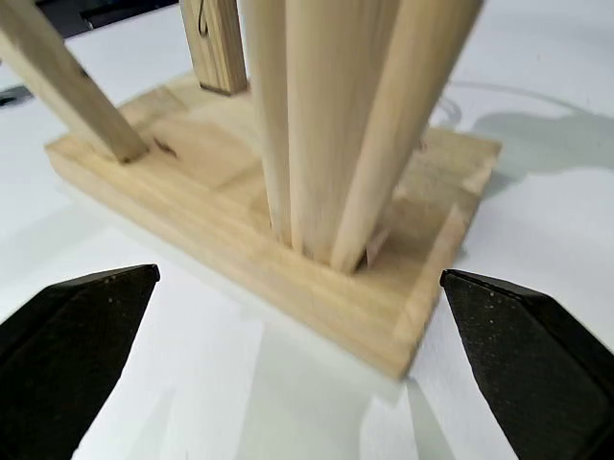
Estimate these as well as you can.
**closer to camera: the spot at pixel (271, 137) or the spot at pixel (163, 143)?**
spot at pixel (271, 137)

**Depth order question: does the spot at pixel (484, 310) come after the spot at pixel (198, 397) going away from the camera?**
no

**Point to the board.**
(241, 240)

